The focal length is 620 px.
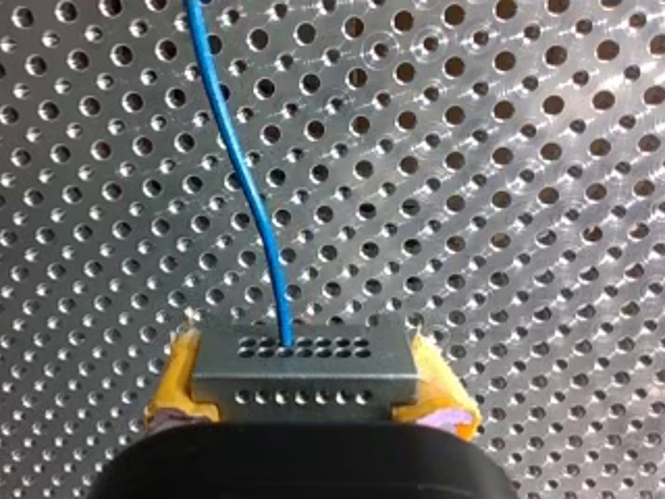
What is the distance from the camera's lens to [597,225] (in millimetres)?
291

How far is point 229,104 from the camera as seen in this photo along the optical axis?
276 mm

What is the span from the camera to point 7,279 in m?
0.318

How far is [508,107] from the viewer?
27.5 cm

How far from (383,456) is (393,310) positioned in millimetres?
237

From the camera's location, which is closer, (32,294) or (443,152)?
(443,152)

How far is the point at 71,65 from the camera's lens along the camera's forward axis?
273 mm

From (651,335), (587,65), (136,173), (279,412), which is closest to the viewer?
(279,412)

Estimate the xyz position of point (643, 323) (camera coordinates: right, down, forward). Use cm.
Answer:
(14.9, 3.6, 31.0)

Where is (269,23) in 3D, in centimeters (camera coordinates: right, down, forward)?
(-2.6, -9.4, 26.2)

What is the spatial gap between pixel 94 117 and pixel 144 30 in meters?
0.046

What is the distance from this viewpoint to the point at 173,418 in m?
0.110

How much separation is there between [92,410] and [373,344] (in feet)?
0.923

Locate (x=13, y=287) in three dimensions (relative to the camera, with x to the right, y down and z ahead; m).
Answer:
(-0.168, 0.020, 0.321)

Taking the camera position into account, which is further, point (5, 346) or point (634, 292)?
point (5, 346)

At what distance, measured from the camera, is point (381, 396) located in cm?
11.3

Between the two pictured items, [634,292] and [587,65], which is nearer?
[587,65]

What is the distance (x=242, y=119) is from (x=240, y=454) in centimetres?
22.0

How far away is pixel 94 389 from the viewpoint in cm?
34.4

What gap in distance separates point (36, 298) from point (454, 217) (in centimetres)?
21.7

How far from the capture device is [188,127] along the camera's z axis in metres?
0.281

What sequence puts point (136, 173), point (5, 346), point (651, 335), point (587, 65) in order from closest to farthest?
point (587, 65), point (136, 173), point (651, 335), point (5, 346)

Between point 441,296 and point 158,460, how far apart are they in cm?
24.4
